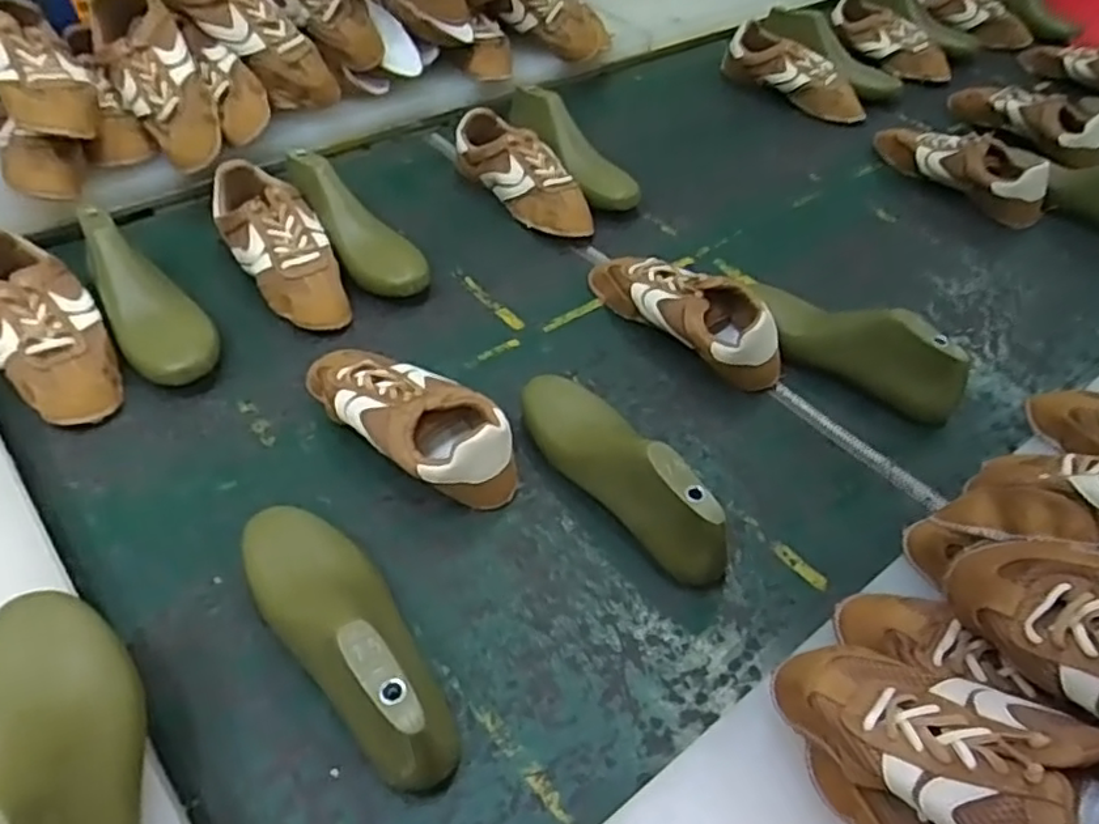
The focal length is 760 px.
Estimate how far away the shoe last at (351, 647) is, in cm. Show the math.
Edges: (255, 513), (451, 776)
True size across the view ~ 22.3 cm
Apparent size = sqrt((451 - 255)**2 + (776 - 513)**2) = 328 px
Depth = focal length * true size / apparent size = 760 * 22.3 / 328 = 51.7 cm
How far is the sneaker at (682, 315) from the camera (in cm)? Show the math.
Edges: (595, 266), (779, 378)
True size across the view ~ 22.3 cm
Apparent size = sqrt((779 - 595)**2 + (378 - 266)**2) = 215 px
Depth = focal length * true size / apparent size = 760 * 22.3 / 215 = 78.8 cm
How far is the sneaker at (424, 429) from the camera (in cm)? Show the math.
Edges: (308, 368), (517, 487)
True size across the view ~ 20.9 cm
Apparent size = sqrt((517 - 308)**2 + (487 - 368)**2) = 241 px
Depth = focal length * true size / apparent size = 760 * 20.9 / 241 = 65.9 cm
